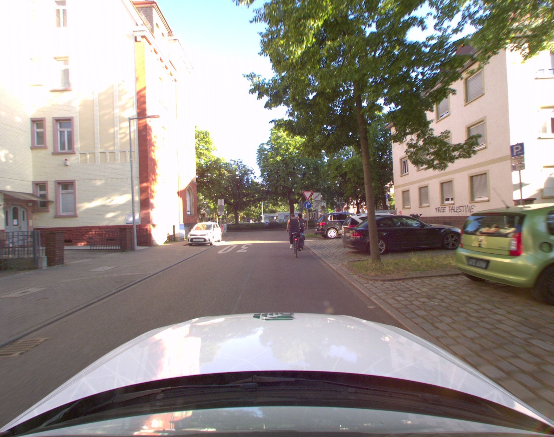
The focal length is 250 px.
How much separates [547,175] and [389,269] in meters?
13.5

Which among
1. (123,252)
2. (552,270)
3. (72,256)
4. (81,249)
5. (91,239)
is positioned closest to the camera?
(552,270)

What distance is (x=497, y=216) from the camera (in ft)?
14.5

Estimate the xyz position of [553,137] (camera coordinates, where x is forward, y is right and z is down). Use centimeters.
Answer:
(1319, 1397, -405)

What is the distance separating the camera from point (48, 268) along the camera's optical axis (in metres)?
8.13

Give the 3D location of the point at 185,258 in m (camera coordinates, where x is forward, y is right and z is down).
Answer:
(10.66, -3.94, 1.68)

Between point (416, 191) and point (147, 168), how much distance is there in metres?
21.0

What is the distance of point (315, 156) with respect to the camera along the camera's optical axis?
965 cm

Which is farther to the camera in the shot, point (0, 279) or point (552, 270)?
point (0, 279)

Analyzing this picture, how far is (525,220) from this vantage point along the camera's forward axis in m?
3.98

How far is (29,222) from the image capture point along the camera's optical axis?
15403 millimetres

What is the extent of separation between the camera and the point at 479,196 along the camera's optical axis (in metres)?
15.5

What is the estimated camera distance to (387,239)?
917cm

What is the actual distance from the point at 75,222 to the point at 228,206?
2623cm

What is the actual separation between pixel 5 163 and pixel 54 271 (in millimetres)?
11684

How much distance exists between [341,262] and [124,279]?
6380mm

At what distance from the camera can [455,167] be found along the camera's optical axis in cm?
1720

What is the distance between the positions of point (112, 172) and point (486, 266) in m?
18.3

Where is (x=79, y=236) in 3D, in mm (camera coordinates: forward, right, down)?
(15583, -12498, 1094)

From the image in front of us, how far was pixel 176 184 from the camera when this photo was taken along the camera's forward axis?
20.4 metres

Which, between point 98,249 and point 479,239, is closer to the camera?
point 479,239

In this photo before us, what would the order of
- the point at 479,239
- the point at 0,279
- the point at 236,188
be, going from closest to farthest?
the point at 479,239
the point at 0,279
the point at 236,188

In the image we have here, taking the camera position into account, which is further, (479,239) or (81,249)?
(81,249)
